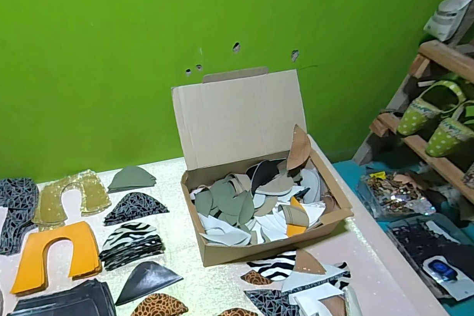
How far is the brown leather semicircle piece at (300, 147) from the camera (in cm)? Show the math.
Endpoints: (299, 126), (288, 170)
True size ~ 11.5 cm
Size in the image = sqrt((299 - 288)**2 + (170 - 126)**2) = 45 px
Focal length ~ 260 px
Depth = focal length * true size / size in the image = 260 * 11.5 / 45 = 66.4 cm
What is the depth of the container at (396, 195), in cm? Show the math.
Endpoints: (360, 178), (435, 212)
True size ~ 25.5 cm
Size in the image = sqrt((435 - 360)**2 + (212 - 178)**2) = 82 px
Depth = focal length * true size / size in the image = 260 * 25.5 / 82 = 80.9 cm
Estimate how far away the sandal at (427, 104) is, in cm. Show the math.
Endpoints: (396, 130), (460, 87)
True size ~ 18.8 cm
Size in the image = sqrt((460 - 396)**2 + (130 - 87)**2) = 77 px
Depth = focal length * true size / size in the image = 260 * 18.8 / 77 = 63.5 cm
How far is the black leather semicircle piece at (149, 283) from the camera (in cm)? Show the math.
Endpoints: (115, 305), (181, 276)
True size ~ 15.0 cm
Size in the image = sqrt((181 - 115)**2 + (305 - 276)**2) = 72 px
Depth = focal length * true size / size in the image = 260 * 15.0 / 72 = 54.2 cm
